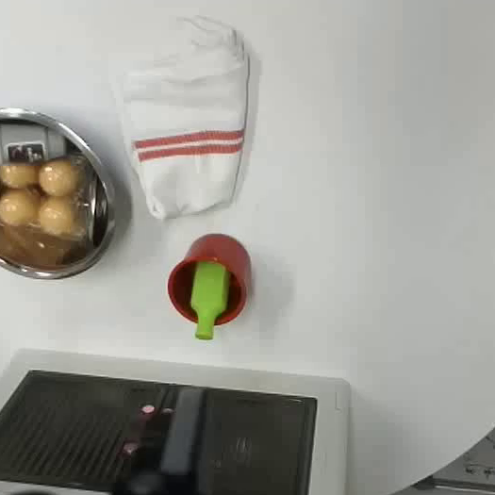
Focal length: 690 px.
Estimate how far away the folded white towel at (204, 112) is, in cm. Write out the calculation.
Real span ≈ 14.5 cm
Opposite edges: (122, 129), (249, 103)
Span in pixels = √((249 − 122)² + (129 − 103)²) = 130 px
Distance from the camera = focal length × real span / span in pixels = 690 × 14.5 / 130 = 77.0 cm
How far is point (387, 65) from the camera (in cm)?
69.3
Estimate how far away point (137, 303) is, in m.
0.900
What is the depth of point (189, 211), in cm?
78.2
